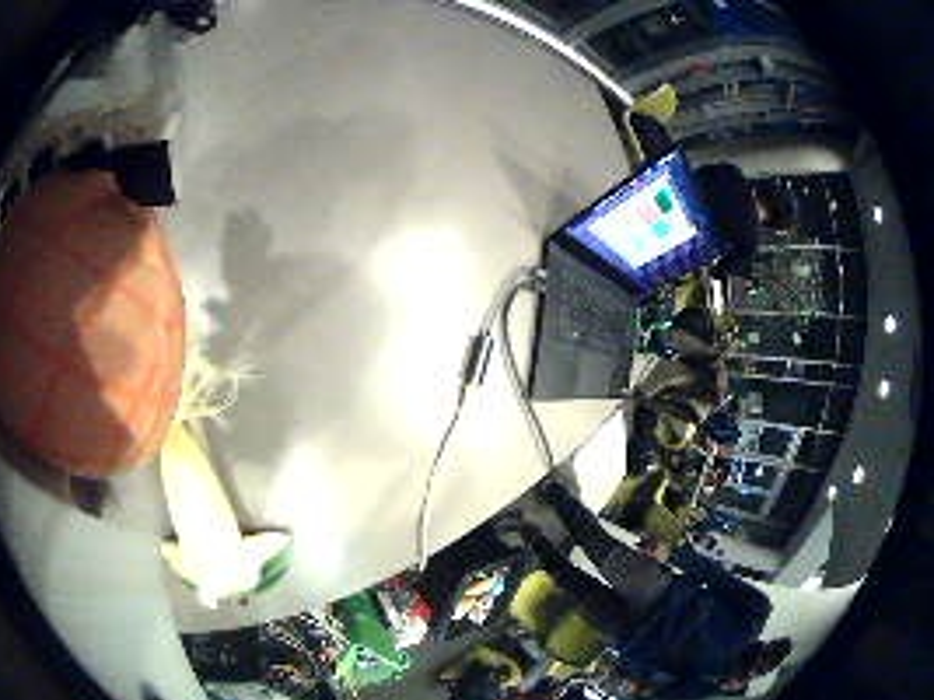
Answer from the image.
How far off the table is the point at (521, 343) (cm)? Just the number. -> 0.0
